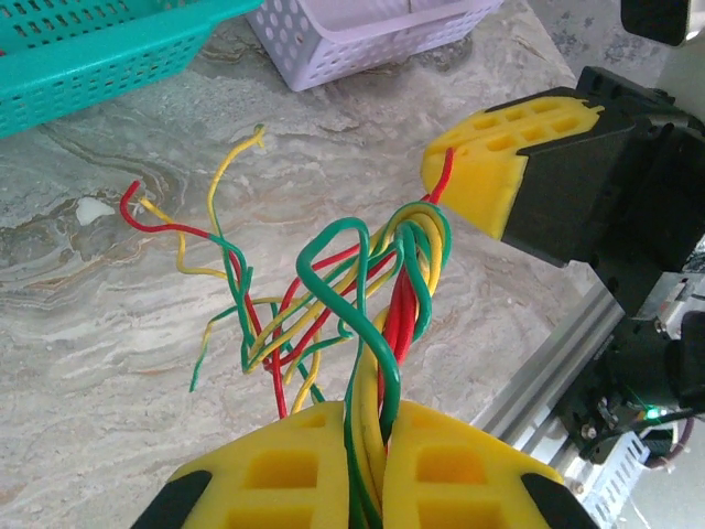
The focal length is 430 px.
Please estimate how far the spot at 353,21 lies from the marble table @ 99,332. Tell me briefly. Close to 35.4 cm.
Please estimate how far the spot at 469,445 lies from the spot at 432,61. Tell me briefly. Close to 46.0 cm.
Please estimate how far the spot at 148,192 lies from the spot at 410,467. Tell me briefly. Close to 29.1 cm.
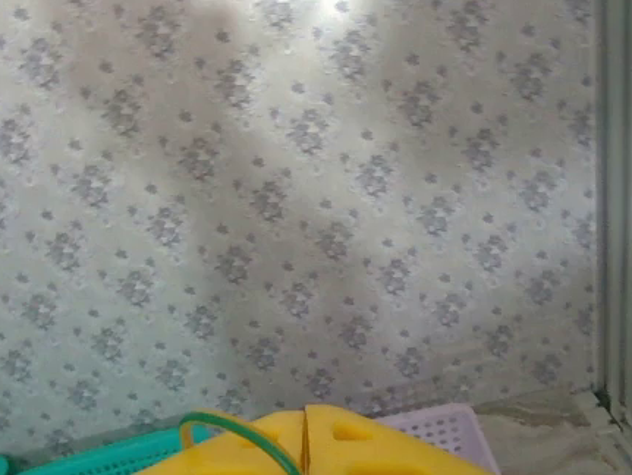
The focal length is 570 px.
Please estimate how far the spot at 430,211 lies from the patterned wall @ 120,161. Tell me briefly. Close to 33.6 cm.
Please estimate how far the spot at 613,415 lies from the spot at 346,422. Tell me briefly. Close to 79.0 cm.
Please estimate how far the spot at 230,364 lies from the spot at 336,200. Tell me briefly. Close to 24.9 cm.
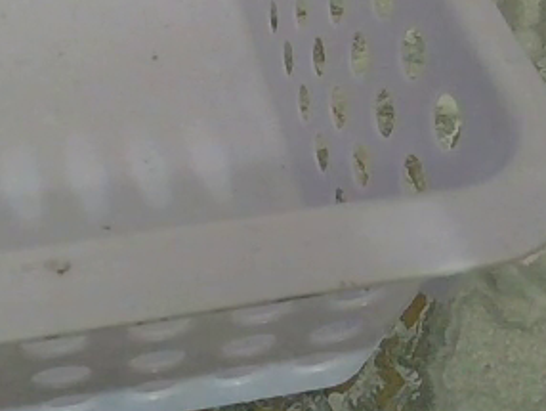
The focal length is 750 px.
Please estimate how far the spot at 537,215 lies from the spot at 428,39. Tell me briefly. Close to 3.7 cm.
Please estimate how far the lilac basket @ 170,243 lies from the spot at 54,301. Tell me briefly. Close to 1.3 cm.
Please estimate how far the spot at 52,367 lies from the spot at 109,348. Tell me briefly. Close to 1.0 cm.
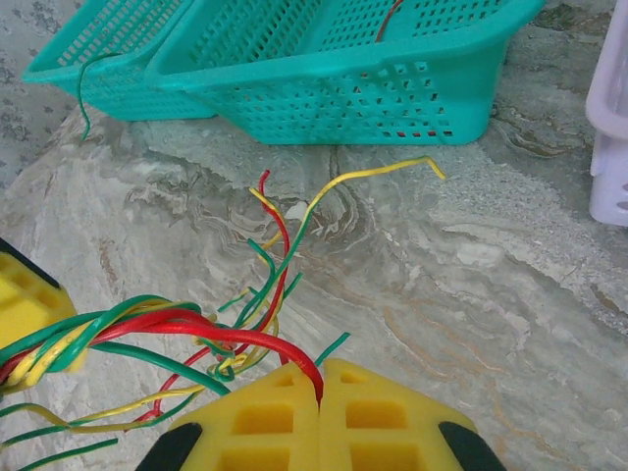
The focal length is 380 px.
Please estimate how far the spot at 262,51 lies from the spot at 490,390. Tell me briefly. Close to 32.9 cm.
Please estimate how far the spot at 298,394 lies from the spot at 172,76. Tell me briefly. Close to 25.1 cm.
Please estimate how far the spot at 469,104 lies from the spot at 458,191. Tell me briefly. Close to 5.5 cm.
